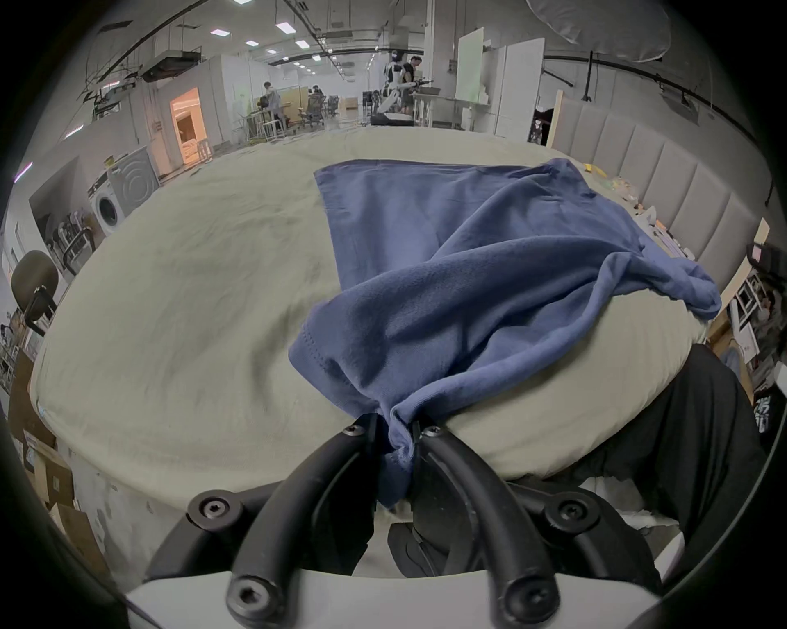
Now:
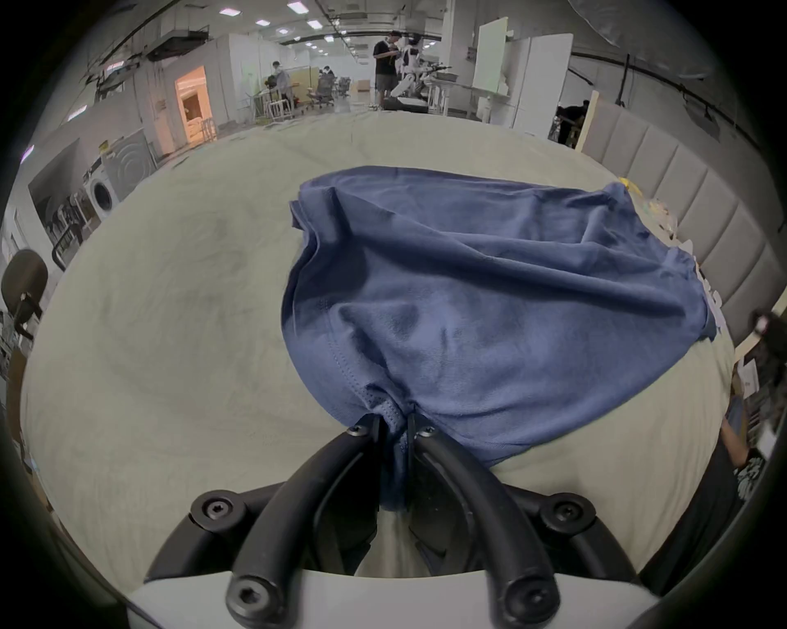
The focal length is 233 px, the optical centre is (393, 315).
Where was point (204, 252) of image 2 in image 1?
[256, 206]
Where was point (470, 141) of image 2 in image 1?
[438, 143]
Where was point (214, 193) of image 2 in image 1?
[249, 182]
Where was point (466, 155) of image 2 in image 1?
[431, 152]
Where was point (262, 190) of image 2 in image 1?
[288, 178]
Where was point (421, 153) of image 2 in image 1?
[397, 153]
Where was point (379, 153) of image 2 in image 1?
[366, 155]
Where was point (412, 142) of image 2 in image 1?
[391, 147]
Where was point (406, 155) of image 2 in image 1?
[385, 155]
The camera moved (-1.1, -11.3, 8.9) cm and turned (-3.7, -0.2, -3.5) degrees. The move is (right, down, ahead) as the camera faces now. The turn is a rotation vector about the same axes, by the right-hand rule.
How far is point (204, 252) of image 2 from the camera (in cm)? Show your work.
Same point in image 1: (256, 206)
Lens distortion: too large to triangulate
Estimated depth ≈ 14.5 cm
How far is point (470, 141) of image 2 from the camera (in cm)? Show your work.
Same point in image 1: (438, 143)
Lens distortion: too large to triangulate
Estimated depth ≈ 37.0 cm
